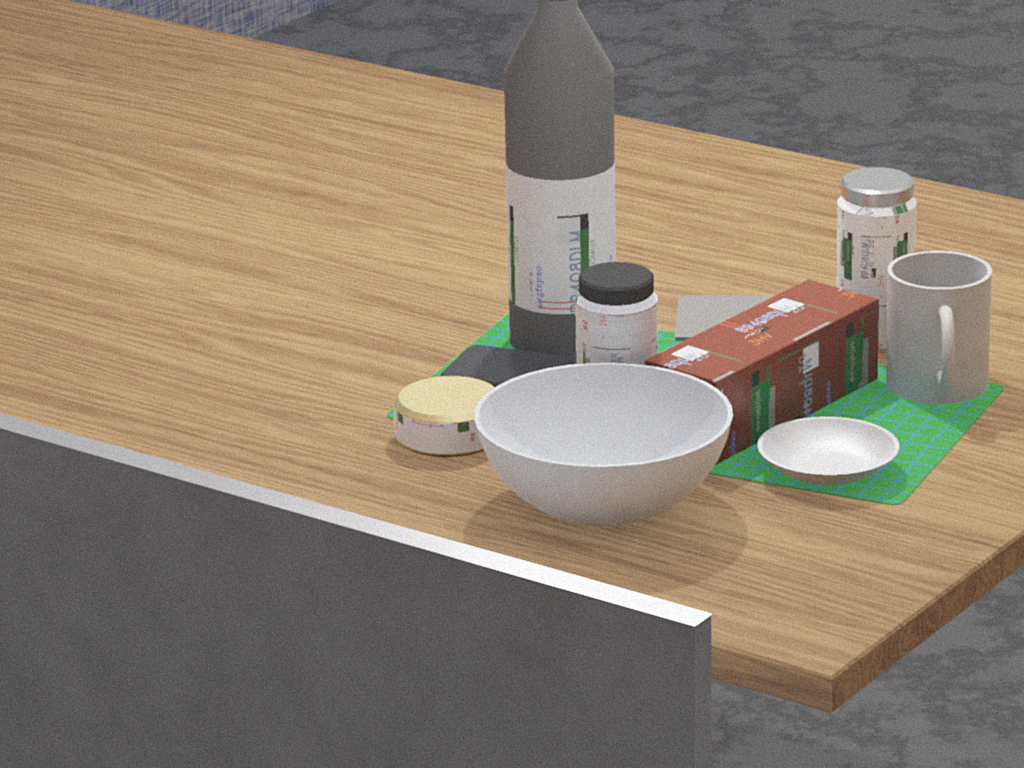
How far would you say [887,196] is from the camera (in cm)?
327.7

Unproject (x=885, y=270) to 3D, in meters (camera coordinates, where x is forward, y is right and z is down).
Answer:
(3.299, 0.300, -0.091)

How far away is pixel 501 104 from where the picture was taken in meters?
3.913

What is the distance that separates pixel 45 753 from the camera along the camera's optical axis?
3.013m

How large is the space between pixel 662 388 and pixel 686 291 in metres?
0.350

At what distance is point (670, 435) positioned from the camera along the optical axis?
10.228ft

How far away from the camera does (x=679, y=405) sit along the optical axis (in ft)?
10.227

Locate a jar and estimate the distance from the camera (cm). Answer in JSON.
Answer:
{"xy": [874, 232], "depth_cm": 328.6}

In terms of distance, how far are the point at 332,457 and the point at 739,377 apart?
32.0cm

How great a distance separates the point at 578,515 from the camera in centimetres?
300.8

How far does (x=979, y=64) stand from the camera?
632.0cm

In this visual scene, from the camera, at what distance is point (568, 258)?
3.297 meters

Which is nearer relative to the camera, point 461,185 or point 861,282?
point 861,282

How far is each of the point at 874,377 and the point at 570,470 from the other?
401 millimetres

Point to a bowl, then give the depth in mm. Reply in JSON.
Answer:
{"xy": [828, 449], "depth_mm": 3147}

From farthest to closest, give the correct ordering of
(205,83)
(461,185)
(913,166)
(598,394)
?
1. (913,166)
2. (205,83)
3. (461,185)
4. (598,394)

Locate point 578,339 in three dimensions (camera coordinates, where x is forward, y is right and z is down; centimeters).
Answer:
(316.2, 5.1, -3.4)

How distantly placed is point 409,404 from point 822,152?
113.27 inches

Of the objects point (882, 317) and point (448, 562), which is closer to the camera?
point (448, 562)
